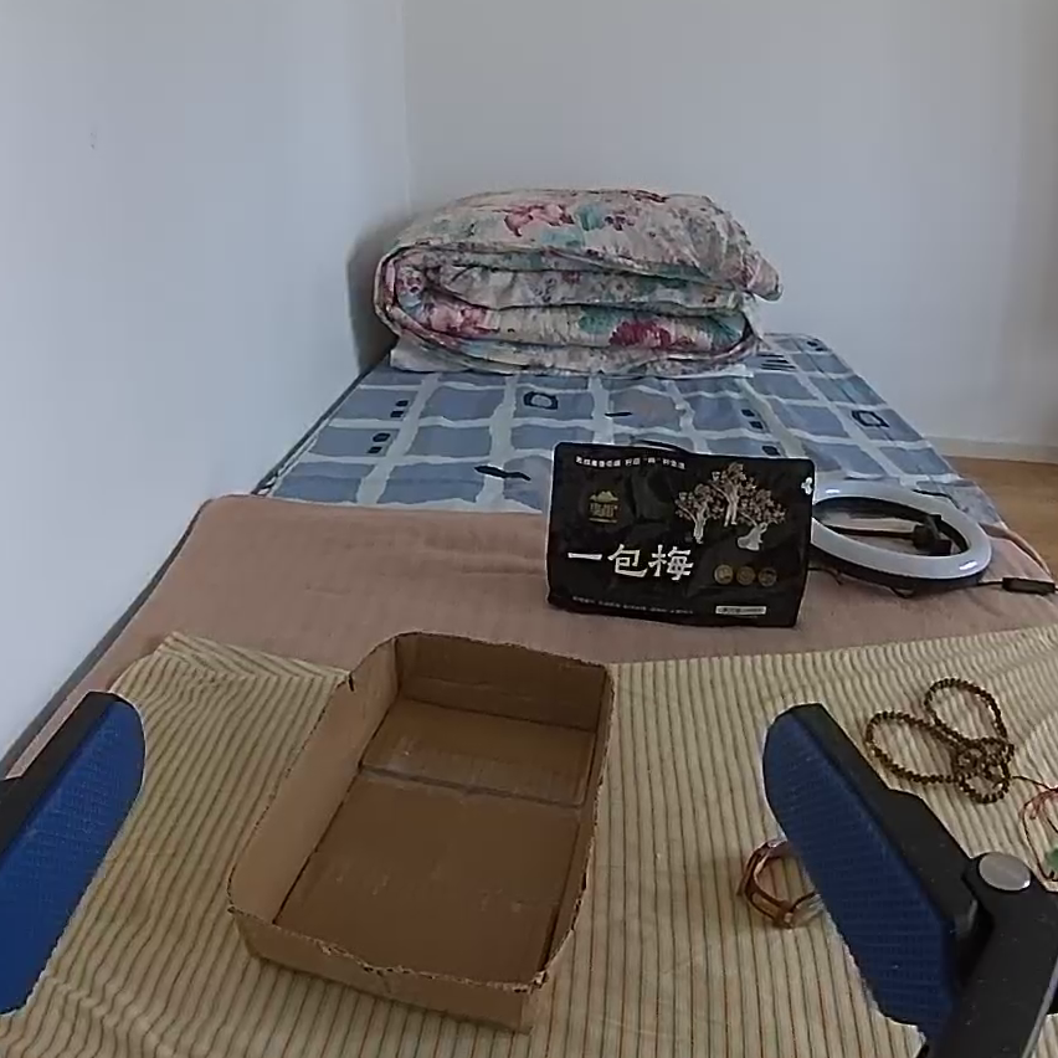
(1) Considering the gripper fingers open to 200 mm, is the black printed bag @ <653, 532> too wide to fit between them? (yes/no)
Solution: No
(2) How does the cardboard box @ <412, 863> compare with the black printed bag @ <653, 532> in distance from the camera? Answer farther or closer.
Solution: Closer
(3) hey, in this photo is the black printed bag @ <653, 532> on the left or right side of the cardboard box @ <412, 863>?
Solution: Right
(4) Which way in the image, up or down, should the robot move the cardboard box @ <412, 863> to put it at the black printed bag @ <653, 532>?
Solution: Up
